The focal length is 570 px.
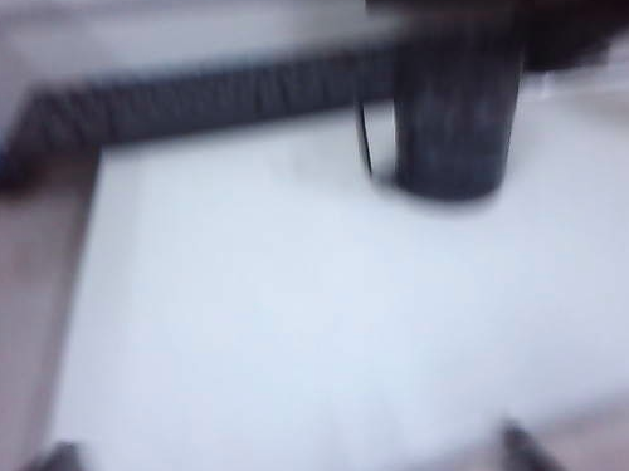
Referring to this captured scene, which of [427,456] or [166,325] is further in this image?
[166,325]

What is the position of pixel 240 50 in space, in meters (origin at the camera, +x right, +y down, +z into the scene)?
(-0.073, -0.185, 0.574)

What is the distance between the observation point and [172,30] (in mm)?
551

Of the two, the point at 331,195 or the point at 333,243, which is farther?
the point at 331,195

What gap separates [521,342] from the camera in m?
0.27

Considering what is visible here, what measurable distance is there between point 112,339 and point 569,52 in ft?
1.54

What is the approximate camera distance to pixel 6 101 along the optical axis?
1.815ft

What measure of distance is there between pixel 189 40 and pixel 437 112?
321 millimetres

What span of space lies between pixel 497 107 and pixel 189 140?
0.25 metres

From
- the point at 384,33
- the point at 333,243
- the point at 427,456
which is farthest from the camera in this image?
the point at 384,33

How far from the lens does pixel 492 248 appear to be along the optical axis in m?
0.33

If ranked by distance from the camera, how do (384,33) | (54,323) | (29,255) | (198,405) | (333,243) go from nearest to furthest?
1. (198,405)
2. (333,243)
3. (54,323)
4. (29,255)
5. (384,33)

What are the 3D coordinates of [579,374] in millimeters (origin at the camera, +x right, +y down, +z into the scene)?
(118, 62, 250)

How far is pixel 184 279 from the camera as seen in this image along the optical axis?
32.4cm

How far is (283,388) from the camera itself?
0.26m

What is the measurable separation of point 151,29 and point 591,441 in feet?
1.64

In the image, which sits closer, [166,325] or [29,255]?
[166,325]

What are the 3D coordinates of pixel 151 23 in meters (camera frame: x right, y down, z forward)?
(-0.152, -0.200, 0.543)

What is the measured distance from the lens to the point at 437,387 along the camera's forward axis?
0.25m

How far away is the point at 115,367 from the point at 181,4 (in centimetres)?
38.7

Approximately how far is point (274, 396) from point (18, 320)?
8.73 inches

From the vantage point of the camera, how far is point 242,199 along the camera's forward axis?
390 millimetres

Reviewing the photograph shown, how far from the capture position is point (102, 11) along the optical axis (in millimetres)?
529
